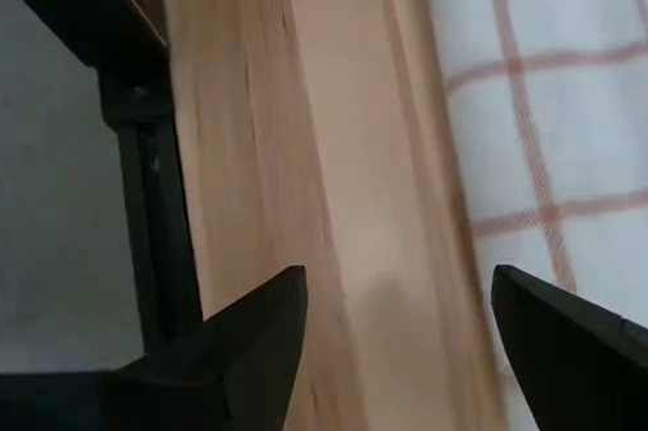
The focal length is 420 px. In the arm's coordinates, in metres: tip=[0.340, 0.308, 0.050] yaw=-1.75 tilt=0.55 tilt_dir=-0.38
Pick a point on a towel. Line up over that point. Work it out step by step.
Towel: pixel (603, 174)
Spot straight below the gripper: (377, 286)
Offset right in the image ≈ 0.093 m
Offset up in the image ≈ 0.046 m
Image right, in the arm's axes = (cos(yaw), sin(yaw)) = (cos(-1.75), sin(-1.75)) = (-0.178, -0.984)
Image up, in the arm's axes = (-sin(yaw), cos(yaw)) = (0.984, -0.178)
Move = offset right · image right + offset up · image up = 0.093 · (-0.178, -0.984) + 0.046 · (0.984, -0.178) = (0.029, -0.100) m
New position = tip + move = (0.340, 0.308) + (0.029, -0.100) = (0.369, 0.208) m
Length of the move = √(0.029² + (-0.100)²) = 0.104 m
Lined up already (within 0.02 m)? 0.104 ≥ 0.02, so no
